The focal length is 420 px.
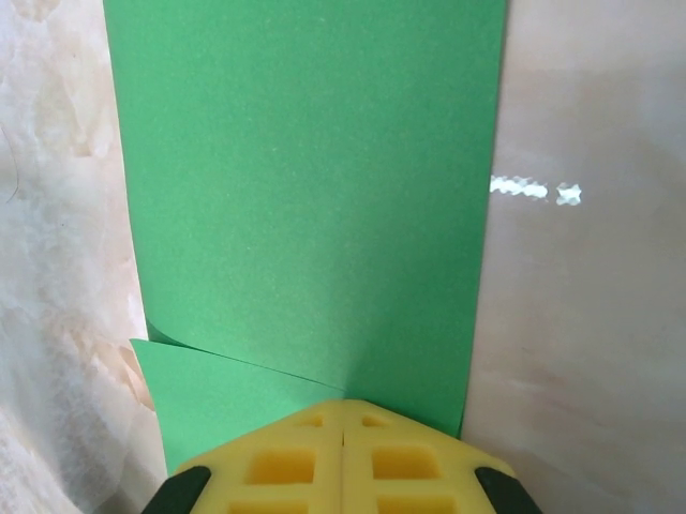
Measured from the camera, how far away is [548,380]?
6.9 cm

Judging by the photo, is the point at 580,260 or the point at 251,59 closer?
the point at 580,260

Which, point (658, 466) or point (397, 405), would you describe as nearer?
point (658, 466)

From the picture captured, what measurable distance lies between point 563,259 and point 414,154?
29 millimetres

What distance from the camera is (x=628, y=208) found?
5.8 centimetres

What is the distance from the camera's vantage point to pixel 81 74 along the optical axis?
0.399ft

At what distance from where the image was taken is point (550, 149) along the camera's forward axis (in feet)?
0.202

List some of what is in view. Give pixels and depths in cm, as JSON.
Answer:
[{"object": "paper", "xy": [311, 192], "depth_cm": 8.6}]

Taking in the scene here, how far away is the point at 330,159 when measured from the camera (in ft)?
0.269

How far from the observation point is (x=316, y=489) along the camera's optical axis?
0.058m

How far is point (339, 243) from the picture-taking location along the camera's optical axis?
0.280 ft

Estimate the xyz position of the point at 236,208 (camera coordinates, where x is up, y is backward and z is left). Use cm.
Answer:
(1.3, -9.9, 2.5)

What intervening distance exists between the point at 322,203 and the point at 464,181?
2.9cm

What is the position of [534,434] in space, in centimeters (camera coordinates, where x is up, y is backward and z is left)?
(-3.0, -7.2, -3.3)

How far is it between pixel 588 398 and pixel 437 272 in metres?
0.031

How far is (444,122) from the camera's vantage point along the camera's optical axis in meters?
0.069

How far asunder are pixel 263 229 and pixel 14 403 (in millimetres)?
219

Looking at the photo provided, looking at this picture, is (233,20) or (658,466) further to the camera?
(233,20)
